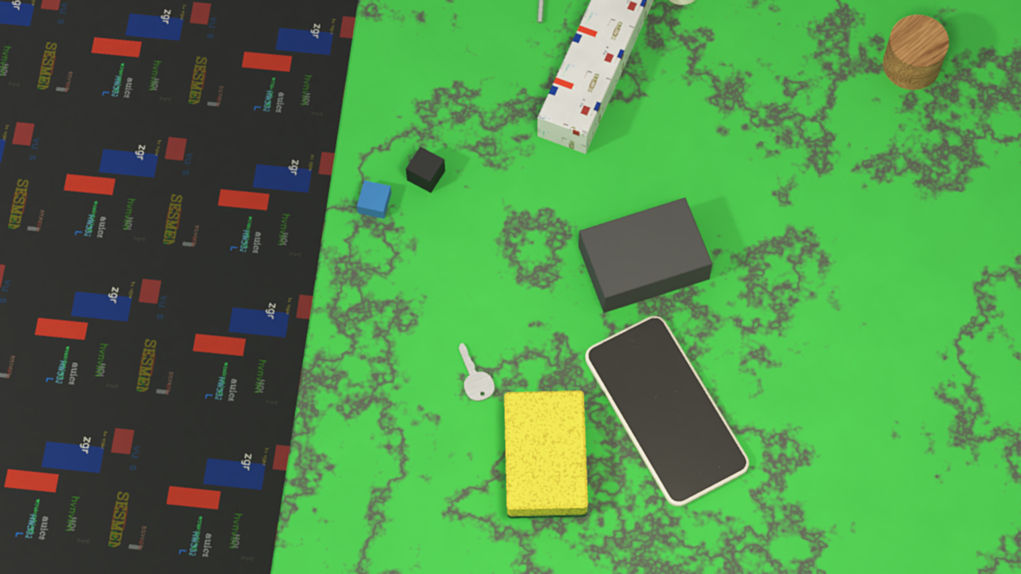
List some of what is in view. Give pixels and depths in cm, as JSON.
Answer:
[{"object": "key", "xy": [476, 379], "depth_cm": 192.6}, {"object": "block", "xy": [374, 199], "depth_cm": 197.6}]

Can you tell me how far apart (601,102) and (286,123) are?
886 mm

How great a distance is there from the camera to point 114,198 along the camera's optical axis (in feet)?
9.075

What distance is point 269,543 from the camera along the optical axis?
260.5 centimetres

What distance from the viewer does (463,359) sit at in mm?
1935

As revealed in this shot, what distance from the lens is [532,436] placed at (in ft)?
6.172

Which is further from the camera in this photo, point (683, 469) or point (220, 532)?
point (220, 532)

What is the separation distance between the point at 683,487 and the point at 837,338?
7.34 inches

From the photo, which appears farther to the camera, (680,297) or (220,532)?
(220,532)

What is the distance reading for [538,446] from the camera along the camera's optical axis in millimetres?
1878

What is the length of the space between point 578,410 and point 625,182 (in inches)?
8.73

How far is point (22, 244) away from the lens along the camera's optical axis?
2.744m

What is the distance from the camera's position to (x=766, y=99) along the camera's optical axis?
2027mm

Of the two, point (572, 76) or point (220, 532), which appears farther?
point (220, 532)

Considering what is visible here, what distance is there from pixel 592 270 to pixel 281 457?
80.1 centimetres

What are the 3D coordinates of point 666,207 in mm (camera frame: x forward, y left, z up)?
(1950, -130, 66)

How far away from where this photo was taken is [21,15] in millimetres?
2860

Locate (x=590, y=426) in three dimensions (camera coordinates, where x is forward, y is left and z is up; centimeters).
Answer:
(191.4, -6.6, -11.4)
